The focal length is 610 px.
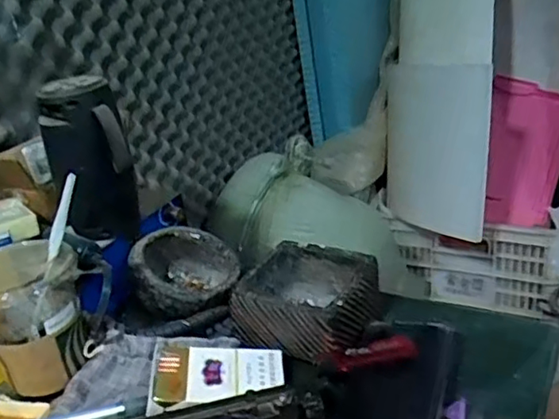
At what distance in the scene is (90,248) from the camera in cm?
54.4

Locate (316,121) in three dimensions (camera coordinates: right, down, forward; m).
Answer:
(0.078, -0.186, 1.296)

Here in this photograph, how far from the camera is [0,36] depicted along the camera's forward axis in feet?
2.222

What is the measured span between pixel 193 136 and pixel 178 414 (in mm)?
615

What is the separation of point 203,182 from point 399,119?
433 millimetres

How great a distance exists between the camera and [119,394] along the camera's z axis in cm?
52.2

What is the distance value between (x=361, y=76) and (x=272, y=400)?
2.956 feet

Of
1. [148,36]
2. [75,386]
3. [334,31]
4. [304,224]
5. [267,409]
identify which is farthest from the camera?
[334,31]

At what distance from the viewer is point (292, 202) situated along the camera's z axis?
3.256 feet

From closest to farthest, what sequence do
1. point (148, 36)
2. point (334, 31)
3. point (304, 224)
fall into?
1. point (148, 36)
2. point (304, 224)
3. point (334, 31)

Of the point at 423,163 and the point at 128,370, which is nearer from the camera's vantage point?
the point at 128,370

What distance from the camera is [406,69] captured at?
1135 millimetres

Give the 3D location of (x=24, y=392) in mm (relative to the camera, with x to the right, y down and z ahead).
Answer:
(-213, 153, 515)

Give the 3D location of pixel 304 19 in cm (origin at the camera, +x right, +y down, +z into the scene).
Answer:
(4.8, -36.5, 117.2)

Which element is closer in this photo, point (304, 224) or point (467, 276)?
point (304, 224)

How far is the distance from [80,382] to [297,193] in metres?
0.551

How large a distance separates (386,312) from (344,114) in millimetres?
772

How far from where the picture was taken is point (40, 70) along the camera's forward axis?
736 mm

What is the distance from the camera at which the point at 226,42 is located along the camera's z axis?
1.027 metres

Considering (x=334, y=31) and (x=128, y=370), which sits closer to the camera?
(x=128, y=370)

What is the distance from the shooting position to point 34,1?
71.9 cm

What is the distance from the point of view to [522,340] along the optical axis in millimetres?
528

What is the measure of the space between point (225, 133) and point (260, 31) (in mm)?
198
